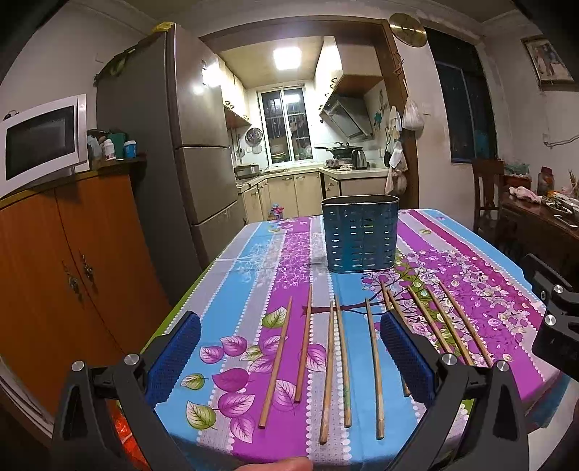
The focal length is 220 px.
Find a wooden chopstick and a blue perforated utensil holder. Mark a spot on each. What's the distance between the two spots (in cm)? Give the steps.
Wooden chopstick: pixel (284, 329), depth ≈ 31.7 cm
Blue perforated utensil holder: pixel (358, 224), depth ≈ 40.0 cm
Offset in the image plane ≈ 21.3 cm
Depth offset = 40.0 - 31.7 = 8.3 cm
Distance = √(offset in the image plane² + depth offset²) = √(21.3² + 8.3²) = 22.9 cm
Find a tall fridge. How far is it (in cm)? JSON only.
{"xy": [159, 100], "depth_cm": 71.0}
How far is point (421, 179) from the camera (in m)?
1.413
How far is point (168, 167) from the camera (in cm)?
83.0
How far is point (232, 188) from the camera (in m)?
1.325
